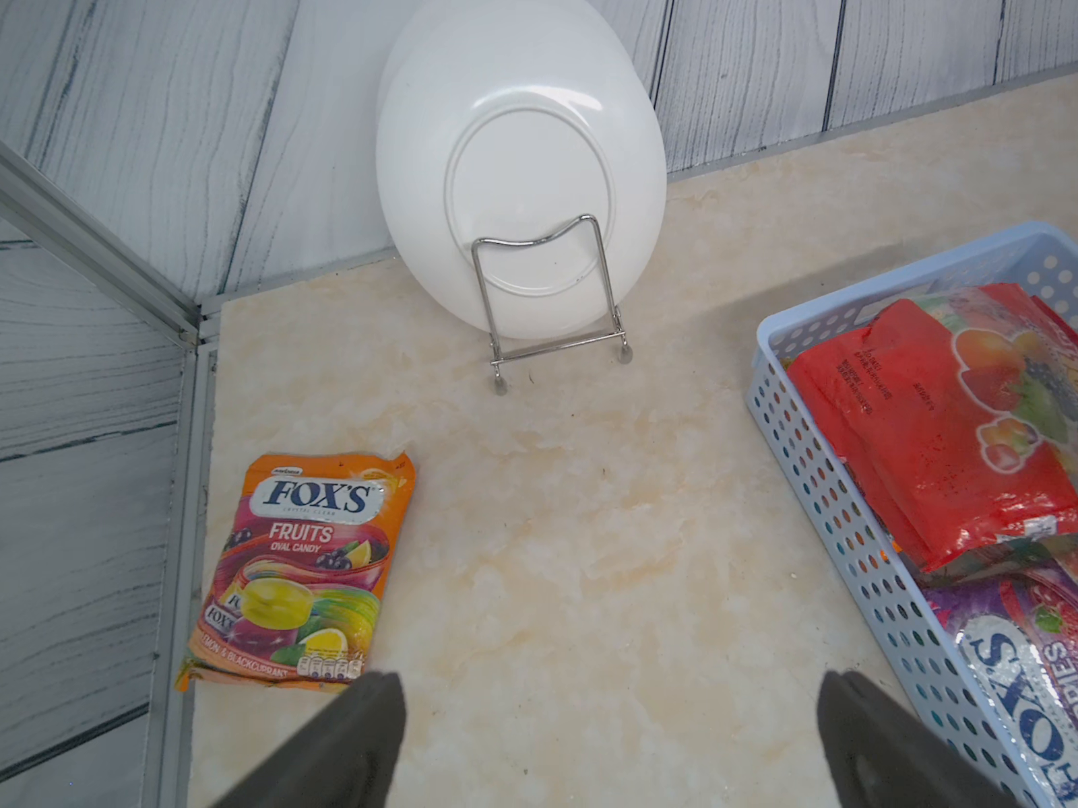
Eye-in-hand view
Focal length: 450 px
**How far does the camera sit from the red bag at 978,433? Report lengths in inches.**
9.2 in.

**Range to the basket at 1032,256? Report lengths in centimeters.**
34.4 cm.

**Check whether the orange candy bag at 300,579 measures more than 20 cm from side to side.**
No.

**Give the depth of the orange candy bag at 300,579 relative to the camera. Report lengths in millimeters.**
310 mm.

